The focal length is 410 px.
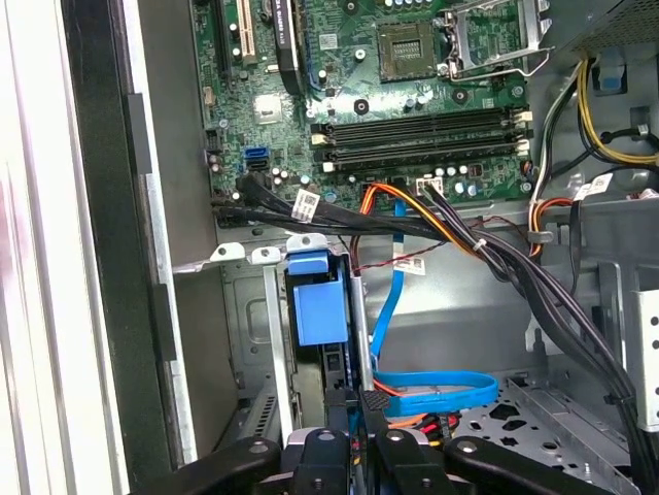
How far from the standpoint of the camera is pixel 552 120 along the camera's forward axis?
1.000ft

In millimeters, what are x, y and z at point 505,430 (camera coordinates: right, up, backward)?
(117, -117, -266)

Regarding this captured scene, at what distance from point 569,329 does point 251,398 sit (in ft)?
0.78

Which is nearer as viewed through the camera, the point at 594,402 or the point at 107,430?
the point at 107,430

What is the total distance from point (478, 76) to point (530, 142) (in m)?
0.07

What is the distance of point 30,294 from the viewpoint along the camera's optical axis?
344mm

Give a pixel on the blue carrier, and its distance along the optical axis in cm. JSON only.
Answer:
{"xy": [317, 309], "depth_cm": 17.8}

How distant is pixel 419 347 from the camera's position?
34.0 cm

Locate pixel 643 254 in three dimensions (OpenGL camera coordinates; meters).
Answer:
(0.164, -0.001, -0.210)

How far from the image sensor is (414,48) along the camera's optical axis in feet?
1.01

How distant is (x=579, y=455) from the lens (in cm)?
22.8

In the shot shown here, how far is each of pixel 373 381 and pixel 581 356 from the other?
11.2 centimetres

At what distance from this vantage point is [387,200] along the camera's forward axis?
12.16 inches

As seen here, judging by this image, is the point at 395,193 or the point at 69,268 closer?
the point at 69,268

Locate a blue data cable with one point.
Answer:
(438, 399)

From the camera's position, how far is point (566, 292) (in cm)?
24.1

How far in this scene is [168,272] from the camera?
0.551ft

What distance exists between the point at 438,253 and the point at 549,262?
83mm

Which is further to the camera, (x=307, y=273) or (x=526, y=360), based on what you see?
(x=526, y=360)
